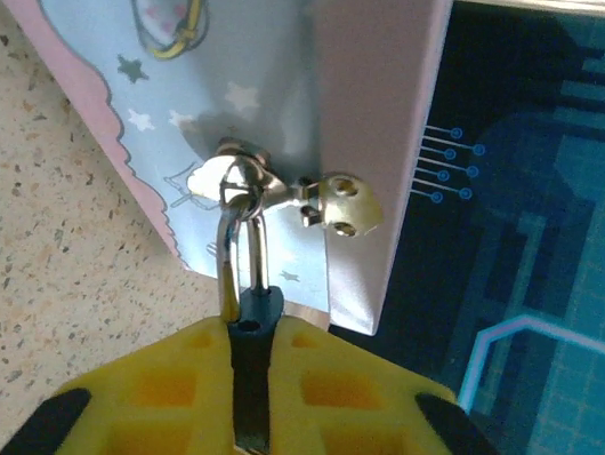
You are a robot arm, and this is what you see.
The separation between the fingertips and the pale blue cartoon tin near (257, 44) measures 6.1cm.
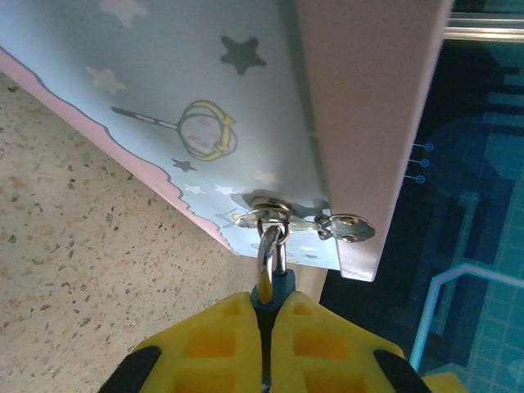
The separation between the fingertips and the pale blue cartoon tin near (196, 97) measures 6.4cm.
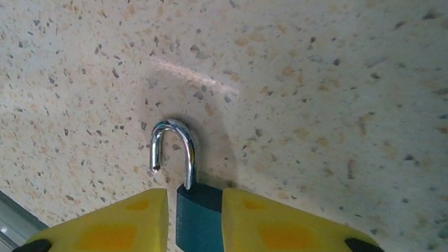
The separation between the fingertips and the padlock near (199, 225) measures 2.2cm.
